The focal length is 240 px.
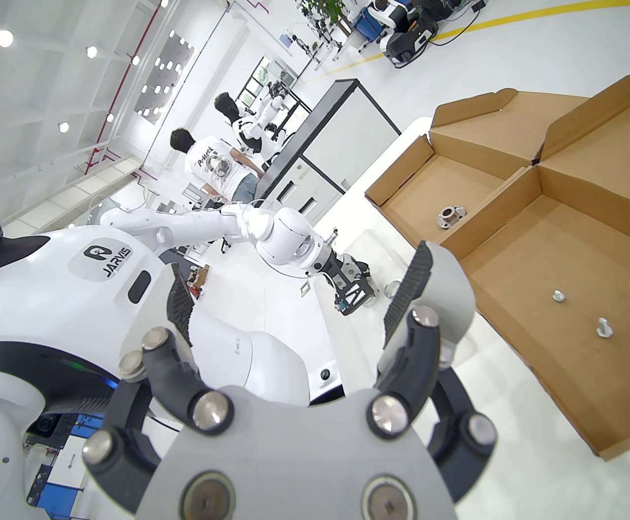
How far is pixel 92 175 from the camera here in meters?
4.807

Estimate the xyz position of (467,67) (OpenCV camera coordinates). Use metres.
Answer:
(1.470, -1.618, 1.948)

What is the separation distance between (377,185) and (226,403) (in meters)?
0.688

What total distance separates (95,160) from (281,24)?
4.776 metres

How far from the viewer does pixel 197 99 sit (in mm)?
4541

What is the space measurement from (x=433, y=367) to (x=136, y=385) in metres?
0.091

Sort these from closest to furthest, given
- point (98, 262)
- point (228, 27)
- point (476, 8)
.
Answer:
point (98, 262)
point (476, 8)
point (228, 27)

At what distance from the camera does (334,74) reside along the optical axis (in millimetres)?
4307

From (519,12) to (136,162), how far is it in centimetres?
688.2

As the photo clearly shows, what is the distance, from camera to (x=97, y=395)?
31.8 centimetres

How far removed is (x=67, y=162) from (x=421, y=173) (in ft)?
20.568

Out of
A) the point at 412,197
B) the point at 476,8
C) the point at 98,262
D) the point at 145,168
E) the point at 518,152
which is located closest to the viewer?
the point at 98,262

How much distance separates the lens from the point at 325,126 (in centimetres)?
97.7

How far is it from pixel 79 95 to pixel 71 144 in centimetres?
95.3

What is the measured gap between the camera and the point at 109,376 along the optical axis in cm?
30.8

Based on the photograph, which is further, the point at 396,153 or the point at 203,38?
the point at 203,38

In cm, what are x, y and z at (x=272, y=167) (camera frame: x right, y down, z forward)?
(-16.1, -41.9, 121.6)

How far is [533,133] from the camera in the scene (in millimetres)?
388

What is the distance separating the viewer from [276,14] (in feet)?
13.071

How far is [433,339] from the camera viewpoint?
0.221 ft

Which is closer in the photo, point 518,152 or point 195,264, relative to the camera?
point 518,152

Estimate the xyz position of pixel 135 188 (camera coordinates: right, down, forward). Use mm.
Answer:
(-3902, -1400, 5426)

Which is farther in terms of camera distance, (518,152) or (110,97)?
(110,97)
